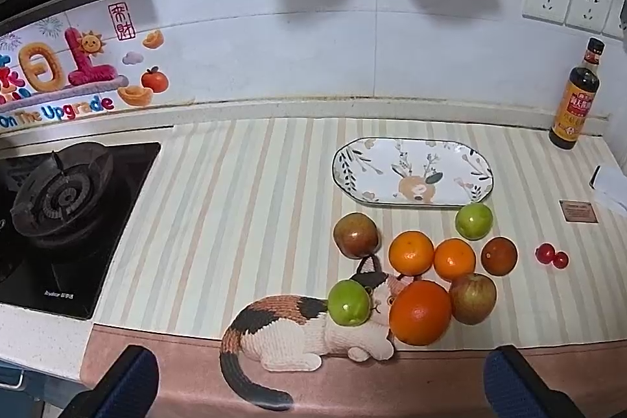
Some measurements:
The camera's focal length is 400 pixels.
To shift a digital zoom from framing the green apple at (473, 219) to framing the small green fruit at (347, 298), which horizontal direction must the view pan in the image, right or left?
left
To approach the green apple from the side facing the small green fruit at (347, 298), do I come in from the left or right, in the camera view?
left
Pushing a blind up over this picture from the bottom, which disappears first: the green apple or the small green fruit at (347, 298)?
the small green fruit
